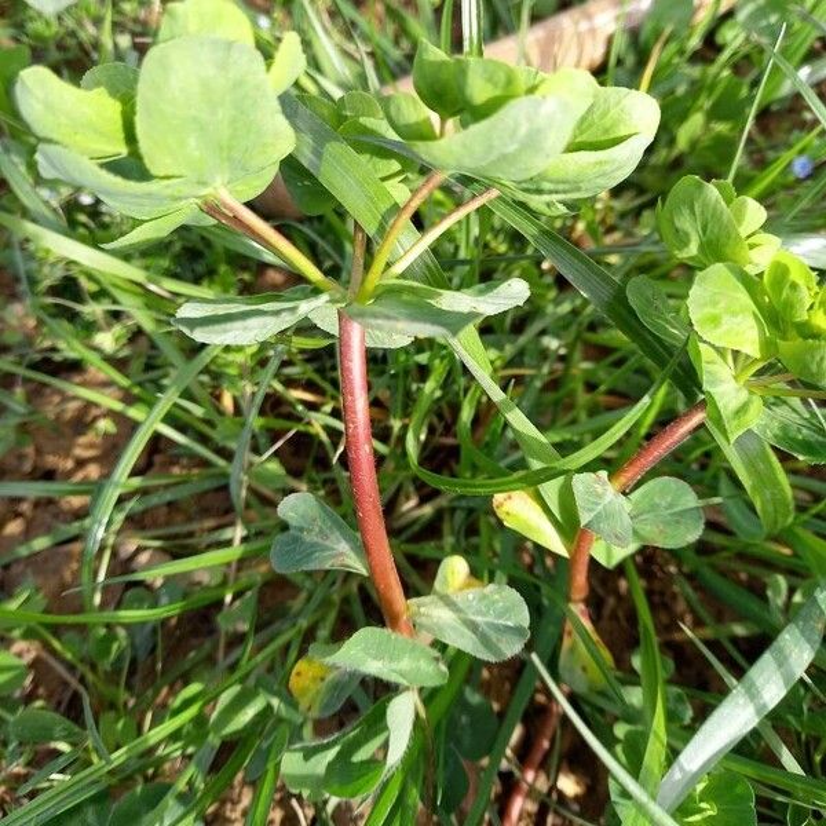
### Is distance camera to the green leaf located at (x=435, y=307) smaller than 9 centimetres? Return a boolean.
False

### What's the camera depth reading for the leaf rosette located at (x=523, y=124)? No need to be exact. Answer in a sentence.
It's about 16 centimetres away.

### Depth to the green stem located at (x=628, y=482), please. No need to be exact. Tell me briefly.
23 centimetres.

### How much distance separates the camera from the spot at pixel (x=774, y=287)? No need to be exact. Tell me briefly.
Around 20 centimetres.

